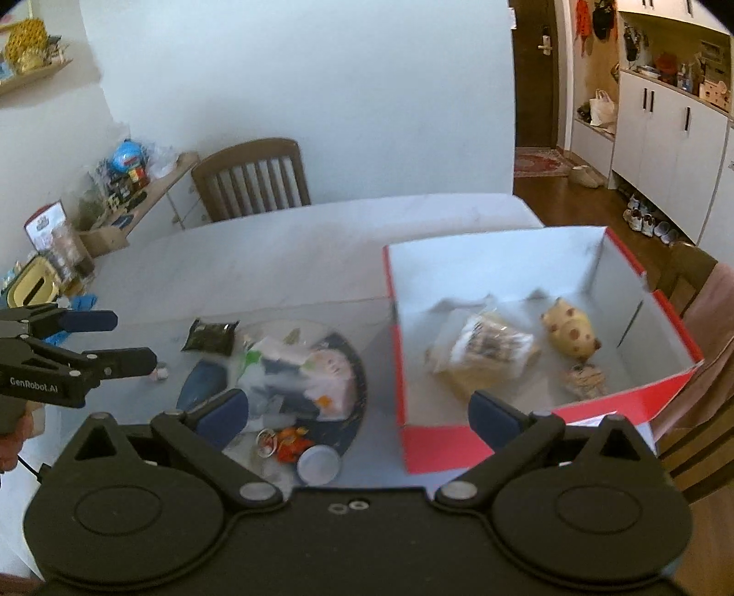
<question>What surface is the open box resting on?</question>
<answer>A white table</answer>
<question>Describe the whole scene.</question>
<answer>A white table holds an open red and white box with a spotted toy and a plastic-wrapped item inside, and an assortment of small items and packages lies to its left. Black gripper jaws show at the bottom of the view, and another gripper comes in from the left. Behind the table are a wooden chair, a pale wall, and an entryway with white cabinets, shoes and a dark door.</answer>
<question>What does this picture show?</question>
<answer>It shows black robot-style grippers over a table in a home, with an open box holding a few things and other small items beside it.</answer>
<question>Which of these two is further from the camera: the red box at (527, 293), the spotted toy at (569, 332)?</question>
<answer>the red box</answer>
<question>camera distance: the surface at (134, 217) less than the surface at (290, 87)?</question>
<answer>yes</answer>
